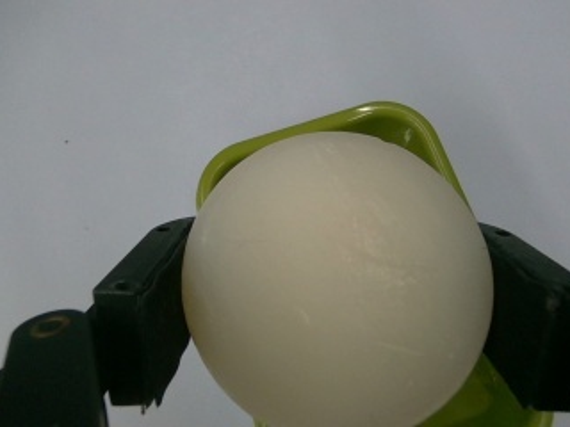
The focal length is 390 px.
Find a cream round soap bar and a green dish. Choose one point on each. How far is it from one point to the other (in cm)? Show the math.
Cream round soap bar: at (339, 280), depth ≈ 6.9 cm
Green dish: at (483, 404), depth ≈ 13.3 cm
Difference across the image ≈ 8.0 cm
Depth difference = 13.3 - 6.9 = 6.4 cm
Straight-line distance = √(difference across the image² + depth difference²) = √(8.0² + 6.4²) = 10.2 cm
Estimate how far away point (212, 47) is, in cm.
20.1
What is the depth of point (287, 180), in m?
0.074
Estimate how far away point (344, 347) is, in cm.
6.8
